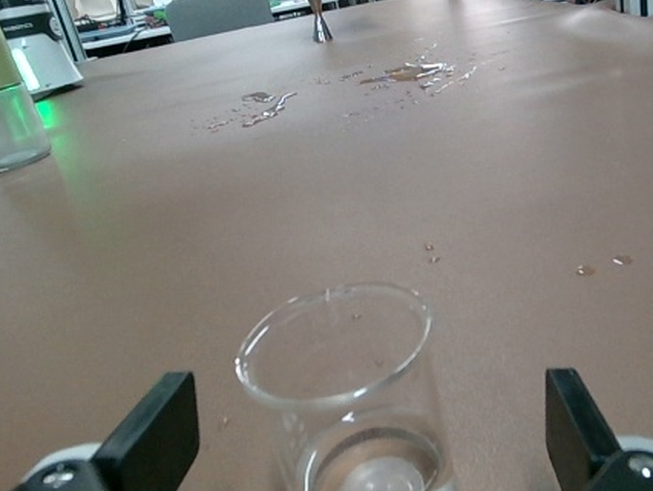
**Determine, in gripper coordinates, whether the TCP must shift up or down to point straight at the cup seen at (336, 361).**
down

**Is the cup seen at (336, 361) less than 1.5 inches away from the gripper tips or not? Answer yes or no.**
no

